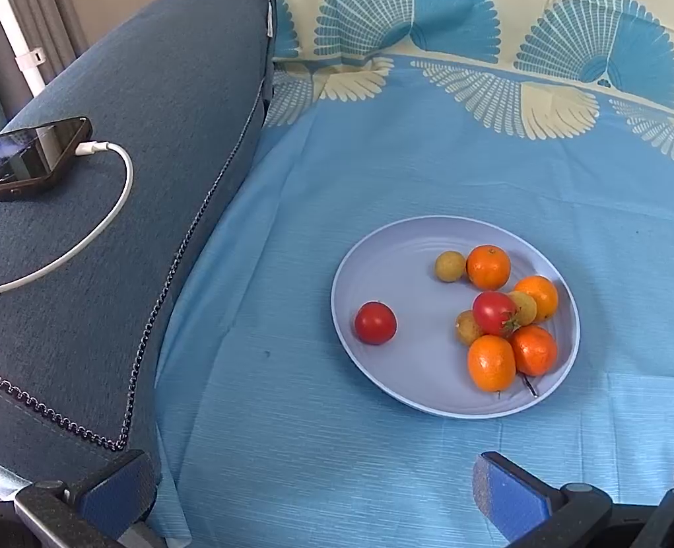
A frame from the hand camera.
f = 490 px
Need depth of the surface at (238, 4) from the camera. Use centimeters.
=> 55.1
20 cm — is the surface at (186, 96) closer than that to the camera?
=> No.
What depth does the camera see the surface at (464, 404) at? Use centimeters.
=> 32.3
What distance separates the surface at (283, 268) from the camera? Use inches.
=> 16.5
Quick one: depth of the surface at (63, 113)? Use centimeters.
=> 33.2
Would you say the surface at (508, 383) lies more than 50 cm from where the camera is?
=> No.
